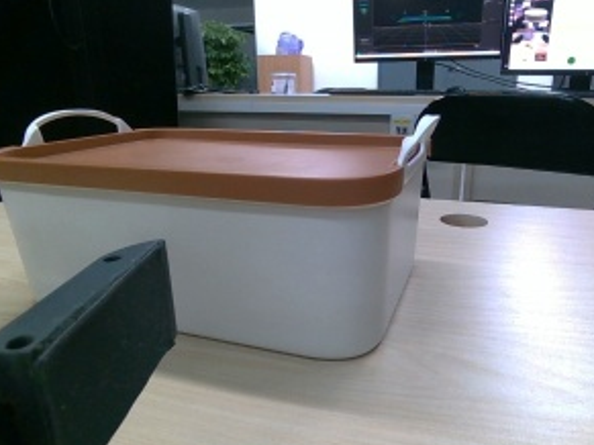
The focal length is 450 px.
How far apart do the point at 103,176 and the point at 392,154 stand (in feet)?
0.584

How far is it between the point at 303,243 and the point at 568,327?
0.599 feet

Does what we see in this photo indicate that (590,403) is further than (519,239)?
No

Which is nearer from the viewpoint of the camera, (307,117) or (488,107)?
(488,107)

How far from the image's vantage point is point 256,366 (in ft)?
0.786

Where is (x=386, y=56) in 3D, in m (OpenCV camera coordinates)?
(0.376, -0.693, 1.821)

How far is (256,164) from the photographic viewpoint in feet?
0.851

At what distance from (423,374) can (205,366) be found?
115mm

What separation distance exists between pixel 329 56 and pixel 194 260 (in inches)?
187.90

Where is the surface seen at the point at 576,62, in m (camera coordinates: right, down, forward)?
(1.013, -0.582, 1.505)

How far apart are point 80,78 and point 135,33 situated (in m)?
0.215

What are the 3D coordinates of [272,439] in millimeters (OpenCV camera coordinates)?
(-10, 92, 188)

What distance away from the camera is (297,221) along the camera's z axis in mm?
210

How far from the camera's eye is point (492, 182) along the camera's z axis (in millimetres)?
1410

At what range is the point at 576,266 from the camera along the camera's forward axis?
1.157 feet

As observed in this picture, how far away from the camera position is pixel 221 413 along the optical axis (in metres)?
0.205

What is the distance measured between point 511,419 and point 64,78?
135.1cm

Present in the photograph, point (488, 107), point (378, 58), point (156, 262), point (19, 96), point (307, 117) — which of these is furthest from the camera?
point (378, 58)

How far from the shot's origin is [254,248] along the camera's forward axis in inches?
8.85

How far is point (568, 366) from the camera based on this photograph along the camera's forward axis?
0.728 ft

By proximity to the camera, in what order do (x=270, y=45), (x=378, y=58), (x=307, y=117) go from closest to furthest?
(x=307, y=117) < (x=378, y=58) < (x=270, y=45)

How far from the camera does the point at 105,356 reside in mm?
72

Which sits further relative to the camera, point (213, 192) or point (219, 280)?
point (219, 280)
